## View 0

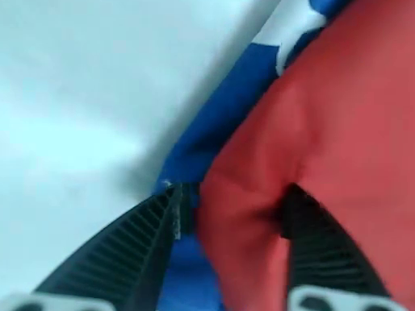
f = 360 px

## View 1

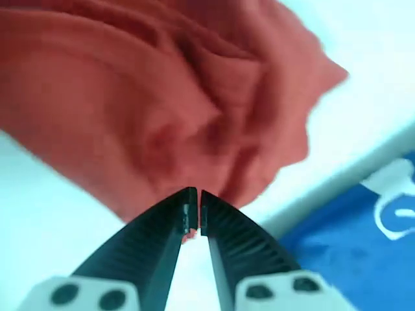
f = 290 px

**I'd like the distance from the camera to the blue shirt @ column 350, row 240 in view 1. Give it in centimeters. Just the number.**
15

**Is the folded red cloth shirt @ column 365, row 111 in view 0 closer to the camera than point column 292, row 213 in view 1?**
yes

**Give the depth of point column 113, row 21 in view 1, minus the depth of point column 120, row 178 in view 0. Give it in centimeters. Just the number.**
-3

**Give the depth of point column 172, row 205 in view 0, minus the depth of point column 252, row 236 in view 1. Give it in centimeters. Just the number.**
2

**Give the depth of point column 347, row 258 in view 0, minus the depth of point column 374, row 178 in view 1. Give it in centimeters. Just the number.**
-5

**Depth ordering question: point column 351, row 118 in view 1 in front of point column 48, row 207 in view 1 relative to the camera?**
yes

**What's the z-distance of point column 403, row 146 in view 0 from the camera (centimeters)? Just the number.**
14

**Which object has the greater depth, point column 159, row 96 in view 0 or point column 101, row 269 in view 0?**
point column 159, row 96 in view 0

